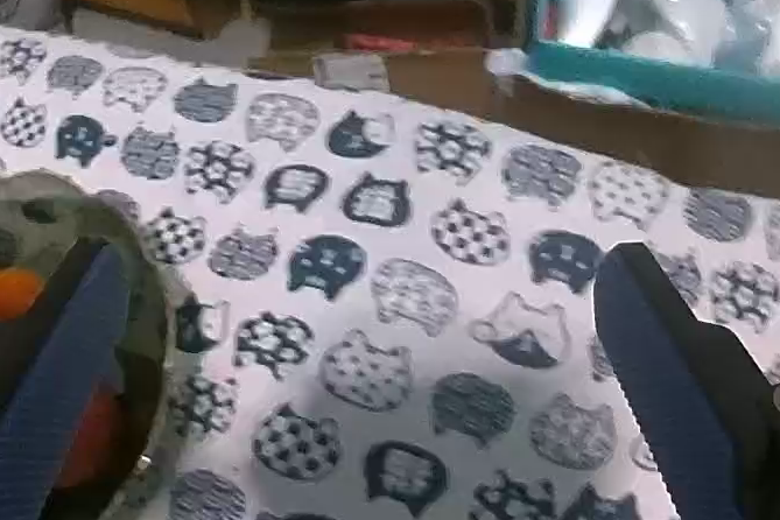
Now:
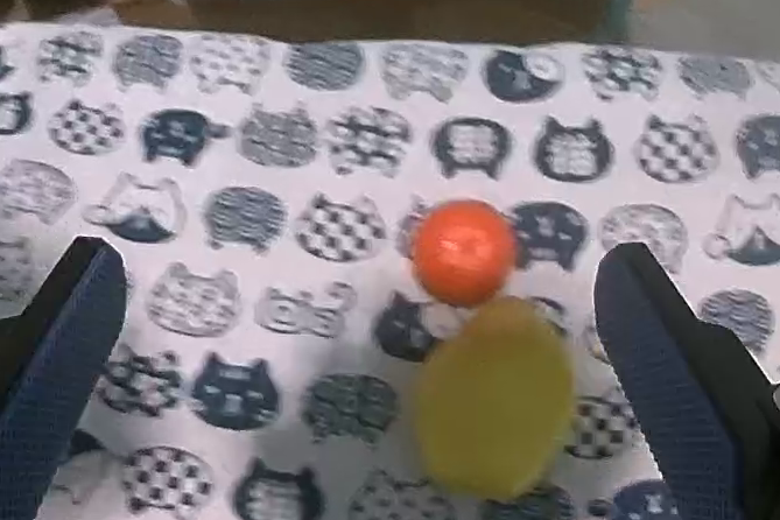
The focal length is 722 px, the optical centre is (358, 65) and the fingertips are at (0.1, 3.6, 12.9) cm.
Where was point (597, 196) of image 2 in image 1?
out of view
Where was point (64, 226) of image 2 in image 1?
[447, 340]
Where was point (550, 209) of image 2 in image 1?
out of view
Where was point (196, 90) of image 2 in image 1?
[590, 216]
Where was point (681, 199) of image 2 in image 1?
out of view
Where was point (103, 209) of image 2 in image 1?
[488, 326]
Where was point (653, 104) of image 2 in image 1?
out of view
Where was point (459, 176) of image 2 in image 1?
out of view
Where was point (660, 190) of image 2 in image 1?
out of view
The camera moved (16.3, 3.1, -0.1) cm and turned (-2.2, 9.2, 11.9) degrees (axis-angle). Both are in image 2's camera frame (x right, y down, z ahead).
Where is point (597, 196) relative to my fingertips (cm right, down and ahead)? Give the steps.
Same point in image 1: out of view, so can't triangulate
Depth by eye ≈ 33.5 cm
Right of the camera ≈ 11.7 cm
Down from the camera ≈ 6.4 cm
From the fingertips = (right, down, depth) - fingertips = (11.7, 6.4, 33.5) - (0.1, 3.6, 12.9) = (11.6, 2.8, 20.6) cm
Would the fingertips close on that exact spot? no
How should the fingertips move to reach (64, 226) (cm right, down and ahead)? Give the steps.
Same point in image 1: (447, 340)
Lens distortion: too large to triangulate
Depth by eye ≈ 33.6 cm
Right of the camera ≈ -14.8 cm
Down from the camera ≈ 8.1 cm
From the fingertips = (right, down, depth) - fingertips = (-14.8, 8.1, 33.6) - (0.1, 3.6, 12.9) = (-14.9, 4.5, 20.7) cm
Would the fingertips close on that exact spot? no
